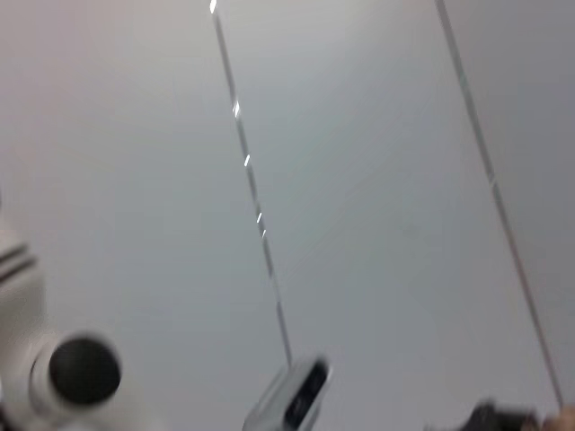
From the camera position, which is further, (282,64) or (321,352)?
(282,64)

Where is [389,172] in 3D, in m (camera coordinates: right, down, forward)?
(0.160, -0.074, 0.909)

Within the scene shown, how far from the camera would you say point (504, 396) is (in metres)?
0.843

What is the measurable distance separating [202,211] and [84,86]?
0.883 ft

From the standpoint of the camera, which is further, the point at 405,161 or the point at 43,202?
the point at 405,161

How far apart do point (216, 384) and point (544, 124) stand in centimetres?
62.9

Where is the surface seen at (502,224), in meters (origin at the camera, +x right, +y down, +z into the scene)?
(0.346, 0.012, 0.907)

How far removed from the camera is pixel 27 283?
0.487 metres

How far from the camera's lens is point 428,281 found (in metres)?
0.873

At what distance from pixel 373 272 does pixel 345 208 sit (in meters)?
0.112

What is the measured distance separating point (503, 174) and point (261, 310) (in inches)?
17.84

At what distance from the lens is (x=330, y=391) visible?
818mm

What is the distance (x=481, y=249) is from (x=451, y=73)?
1.023 ft

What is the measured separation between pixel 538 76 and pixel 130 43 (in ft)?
2.120

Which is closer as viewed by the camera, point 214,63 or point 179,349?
point 179,349

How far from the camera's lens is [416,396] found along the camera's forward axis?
830mm

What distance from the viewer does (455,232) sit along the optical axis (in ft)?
2.941

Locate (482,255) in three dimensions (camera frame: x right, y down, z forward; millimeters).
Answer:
(308, 63, 891)

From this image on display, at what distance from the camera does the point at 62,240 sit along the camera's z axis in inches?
32.55

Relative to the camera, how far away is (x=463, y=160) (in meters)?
0.925

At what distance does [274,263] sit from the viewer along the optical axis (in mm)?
856
